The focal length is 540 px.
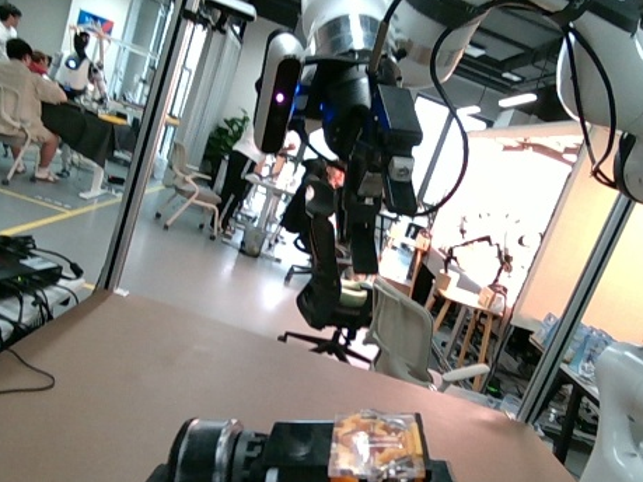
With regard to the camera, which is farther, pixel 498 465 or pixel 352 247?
pixel 498 465

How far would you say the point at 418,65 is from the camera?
1.801 feet

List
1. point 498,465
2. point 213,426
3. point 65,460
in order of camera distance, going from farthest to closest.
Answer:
point 498,465
point 65,460
point 213,426

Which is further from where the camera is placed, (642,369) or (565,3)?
(642,369)

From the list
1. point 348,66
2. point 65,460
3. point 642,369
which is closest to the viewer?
point 348,66

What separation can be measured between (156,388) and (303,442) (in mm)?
968

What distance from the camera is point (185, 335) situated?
1.327 meters

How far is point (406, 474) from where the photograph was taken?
126 mm

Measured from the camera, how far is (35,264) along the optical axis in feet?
4.325

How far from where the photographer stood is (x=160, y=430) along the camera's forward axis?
0.893 meters

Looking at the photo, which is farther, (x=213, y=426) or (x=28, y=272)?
(x=28, y=272)

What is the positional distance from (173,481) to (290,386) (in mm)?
1143

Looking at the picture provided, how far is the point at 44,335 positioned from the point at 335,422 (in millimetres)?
1101

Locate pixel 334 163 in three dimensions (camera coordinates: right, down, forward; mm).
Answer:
(12, -73, 524)

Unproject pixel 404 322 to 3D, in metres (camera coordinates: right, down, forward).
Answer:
(0.337, 0.335, 2.187)

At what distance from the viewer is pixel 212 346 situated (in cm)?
131.1

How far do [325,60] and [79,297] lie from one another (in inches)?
42.16

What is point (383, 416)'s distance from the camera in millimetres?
152

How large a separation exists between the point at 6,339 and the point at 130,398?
278 mm

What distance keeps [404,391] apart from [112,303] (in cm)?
79.7

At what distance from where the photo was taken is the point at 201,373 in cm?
115.4

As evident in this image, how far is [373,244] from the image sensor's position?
52.1cm

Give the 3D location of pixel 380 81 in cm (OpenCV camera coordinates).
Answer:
(5.4, -14.3, 49.9)
